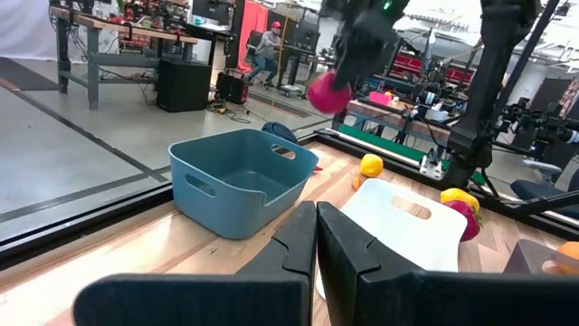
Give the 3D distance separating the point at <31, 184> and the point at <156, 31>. approximately 5.7 feet
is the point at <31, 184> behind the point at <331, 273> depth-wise yes
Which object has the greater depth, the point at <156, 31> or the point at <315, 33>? the point at <315, 33>
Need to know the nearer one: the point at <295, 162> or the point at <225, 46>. the point at <295, 162>
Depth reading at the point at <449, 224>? approximately 1.2 feet
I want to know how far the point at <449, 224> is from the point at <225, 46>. approximately 14.7 feet
